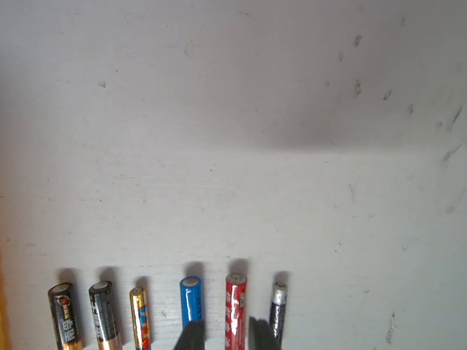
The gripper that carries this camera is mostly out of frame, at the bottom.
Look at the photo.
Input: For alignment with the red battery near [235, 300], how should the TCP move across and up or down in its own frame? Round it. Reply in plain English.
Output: In the gripper's own frame, pointing the fingers straight at the red battery near [235, 300] calls for a shift of 1 cm to the right and 4 cm down.
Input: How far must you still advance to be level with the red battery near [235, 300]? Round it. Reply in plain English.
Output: The gripper's remaining advance to be level with the red battery near [235, 300] is 5 cm.
